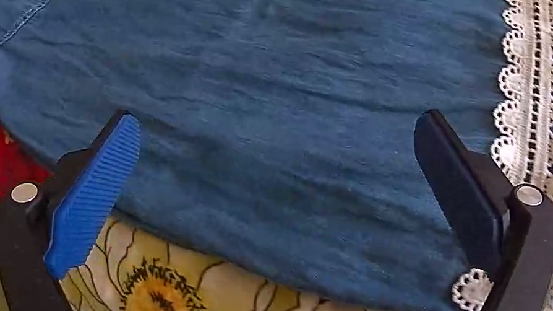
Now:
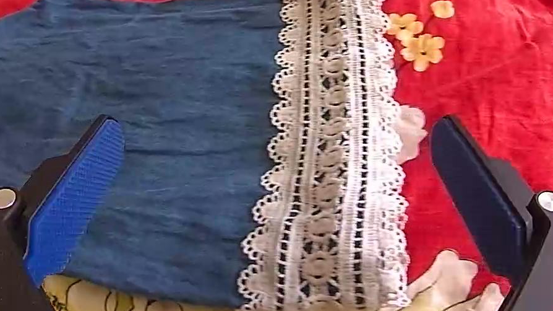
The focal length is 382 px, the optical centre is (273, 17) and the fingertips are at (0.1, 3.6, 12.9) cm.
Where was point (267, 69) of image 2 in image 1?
[494, 25]
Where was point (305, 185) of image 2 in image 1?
[538, 173]
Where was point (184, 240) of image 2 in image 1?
[385, 226]
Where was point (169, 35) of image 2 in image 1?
out of view
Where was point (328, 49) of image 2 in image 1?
out of view
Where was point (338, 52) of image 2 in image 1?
out of view
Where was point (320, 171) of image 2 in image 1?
out of view
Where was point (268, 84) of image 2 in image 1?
[497, 43]
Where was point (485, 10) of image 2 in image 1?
out of view
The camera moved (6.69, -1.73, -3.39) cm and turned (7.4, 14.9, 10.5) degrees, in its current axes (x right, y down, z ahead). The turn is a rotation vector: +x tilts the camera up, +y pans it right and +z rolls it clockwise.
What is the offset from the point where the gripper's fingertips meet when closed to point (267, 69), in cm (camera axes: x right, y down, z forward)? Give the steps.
Match in image 1: (494, 25)
Lens distortion: too large to triangulate
Estimated depth ≈ 22.0 cm
Right of the camera = (x − centre x) × depth / focal length = (267 − 273) × 22.0 / 382 = -0.3 cm
Down from the camera = (y − centre y) × depth / focal length = (69 − 17) × 22.0 / 382 = 3.0 cm
Offset = (right, down, depth) − fingertips = (-0.3, 3.0, 22.0) − (0.1, 3.6, 12.9) = (-0.4, -0.6, 9.1) cm
Would closing now pinch that exact spot? no
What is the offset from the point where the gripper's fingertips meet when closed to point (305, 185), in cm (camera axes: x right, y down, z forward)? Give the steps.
Match in image 1: (538, 173)
Lens distortion: too large to triangulate
Estimated depth ≈ 16.3 cm
Right of the camera ≈ 1.5 cm
Down from the camera ≈ 7.7 cm
Offset = (right, down, depth) − fingertips = (1.5, 7.7, 16.3) − (0.1, 3.6, 12.9) = (1.4, 4.1, 3.4) cm
Would closing now pinch that exact spot? no
